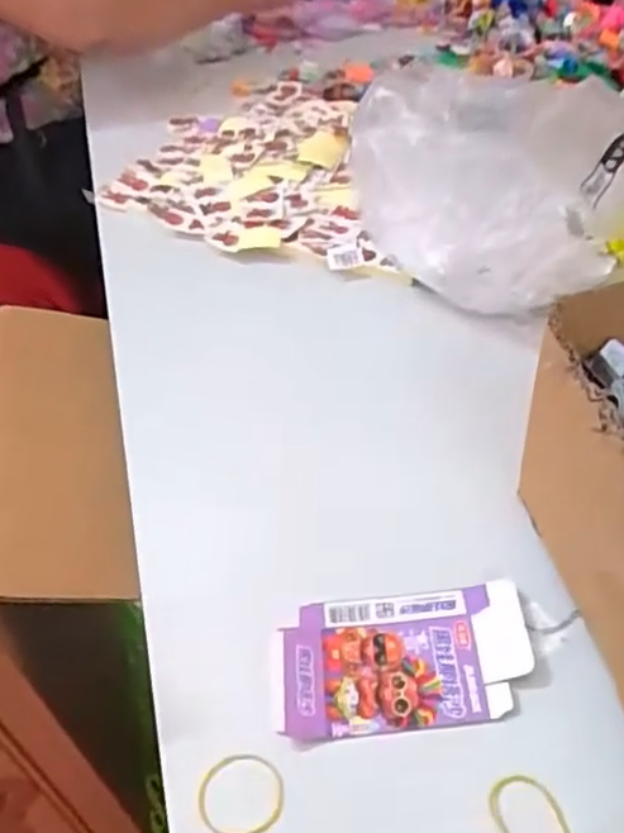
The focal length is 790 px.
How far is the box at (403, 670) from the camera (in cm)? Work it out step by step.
Edge pixels: (272, 679), (532, 646)
Actual size ≈ 15.3 cm
Size in pixels = √((532 - 272)² + (679 - 646)²) = 262 px
Distance = focal length × actual size / size in pixels = 790 × 15.3 / 262 = 46.1 cm
